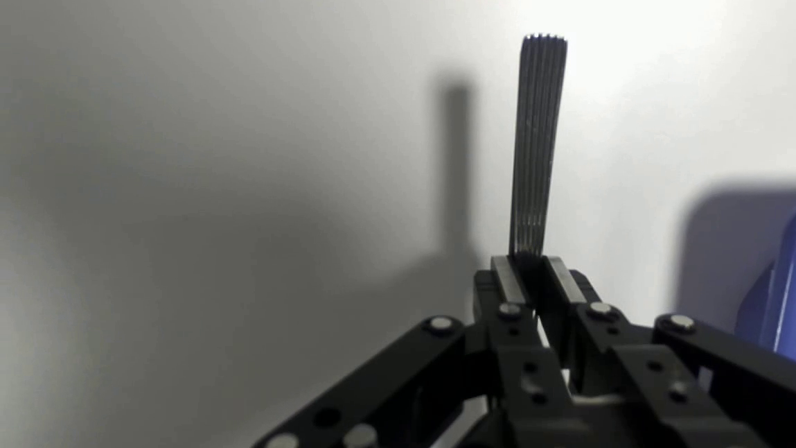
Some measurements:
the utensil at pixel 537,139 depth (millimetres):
148
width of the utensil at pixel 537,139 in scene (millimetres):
12
